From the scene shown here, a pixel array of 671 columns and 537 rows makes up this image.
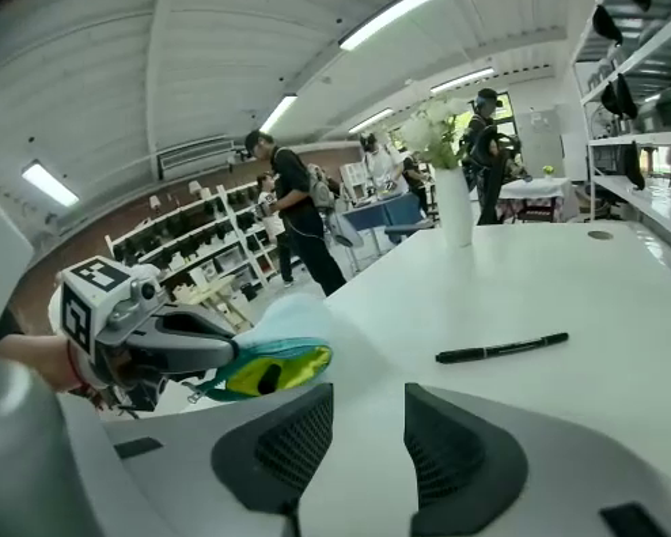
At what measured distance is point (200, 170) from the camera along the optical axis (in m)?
3.499

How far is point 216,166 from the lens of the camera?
11.896 ft

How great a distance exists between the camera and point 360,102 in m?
3.676

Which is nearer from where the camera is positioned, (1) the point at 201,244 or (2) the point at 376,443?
(2) the point at 376,443

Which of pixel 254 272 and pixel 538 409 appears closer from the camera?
pixel 538 409

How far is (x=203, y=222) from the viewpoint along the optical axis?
321.4 centimetres

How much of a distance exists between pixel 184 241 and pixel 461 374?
3.893 meters

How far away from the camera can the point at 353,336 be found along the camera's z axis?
286mm

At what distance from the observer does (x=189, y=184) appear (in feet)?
10.049

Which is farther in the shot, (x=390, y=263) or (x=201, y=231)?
(x=201, y=231)

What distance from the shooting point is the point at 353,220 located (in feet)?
7.433

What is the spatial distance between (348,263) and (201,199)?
8.896 feet

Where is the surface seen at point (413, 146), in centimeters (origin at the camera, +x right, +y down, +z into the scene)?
(14.2, -23.8, 34.7)

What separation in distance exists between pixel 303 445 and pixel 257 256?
157.19 inches

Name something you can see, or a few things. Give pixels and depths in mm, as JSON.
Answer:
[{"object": "pen", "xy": [504, 347], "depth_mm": 152}]

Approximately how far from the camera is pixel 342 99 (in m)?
3.393

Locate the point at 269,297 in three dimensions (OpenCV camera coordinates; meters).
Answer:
(-1.058, 0.444, 3.255)

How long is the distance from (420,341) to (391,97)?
4795 millimetres
